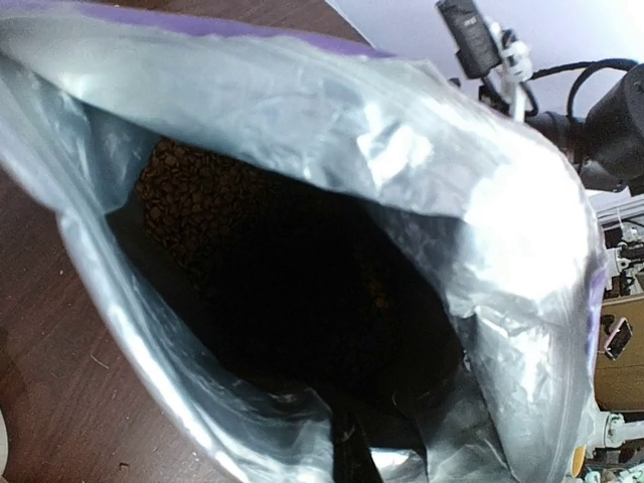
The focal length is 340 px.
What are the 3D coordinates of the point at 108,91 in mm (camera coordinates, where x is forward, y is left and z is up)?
(61, 52, 37)

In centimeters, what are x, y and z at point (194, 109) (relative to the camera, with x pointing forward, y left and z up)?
(6.6, 3.0, 3.1)

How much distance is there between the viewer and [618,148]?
133 mm

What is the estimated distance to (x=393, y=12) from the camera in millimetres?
505

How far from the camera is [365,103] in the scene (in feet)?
0.236

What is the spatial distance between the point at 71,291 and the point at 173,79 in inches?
10.27

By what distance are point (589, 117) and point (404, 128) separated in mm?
175

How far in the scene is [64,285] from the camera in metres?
0.228

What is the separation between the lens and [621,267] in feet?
3.144

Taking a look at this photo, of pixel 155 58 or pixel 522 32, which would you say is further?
pixel 522 32

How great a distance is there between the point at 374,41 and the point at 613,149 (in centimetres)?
55.6

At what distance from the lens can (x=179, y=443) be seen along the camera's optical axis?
0.822ft

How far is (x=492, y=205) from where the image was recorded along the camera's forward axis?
8.5cm

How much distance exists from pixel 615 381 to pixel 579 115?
7.028ft

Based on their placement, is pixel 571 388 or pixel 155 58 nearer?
pixel 155 58

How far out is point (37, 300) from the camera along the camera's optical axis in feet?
0.693

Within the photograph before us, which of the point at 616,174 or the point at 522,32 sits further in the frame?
the point at 522,32
